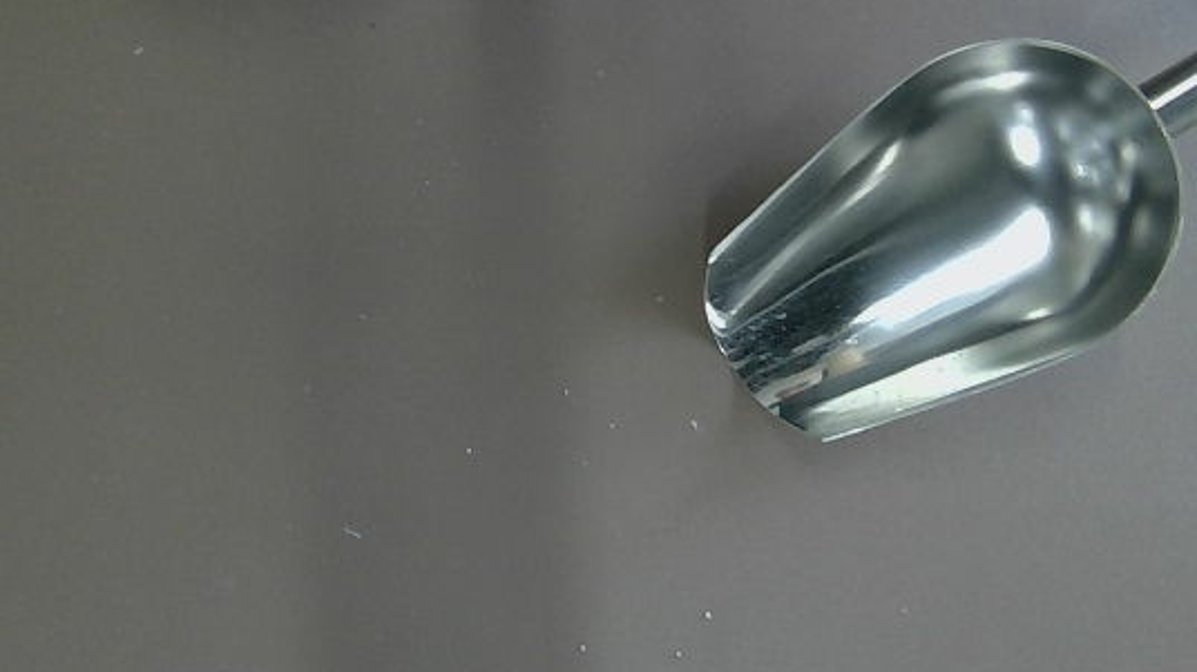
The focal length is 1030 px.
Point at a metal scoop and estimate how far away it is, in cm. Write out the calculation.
Location: (988, 219)
Edge pixels: (1026, 40), (1131, 313)
Apparent size = √((1131 − 1026)² + (313 − 40)²) = 292 px
Real size ≈ 8.8 cm
Distance = focal length × real size ÷ apparent size = 1030 × 8.8 ÷ 292 = 31.0 cm
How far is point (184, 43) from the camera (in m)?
0.344
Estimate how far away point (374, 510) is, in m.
0.342
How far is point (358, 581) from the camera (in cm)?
34.1
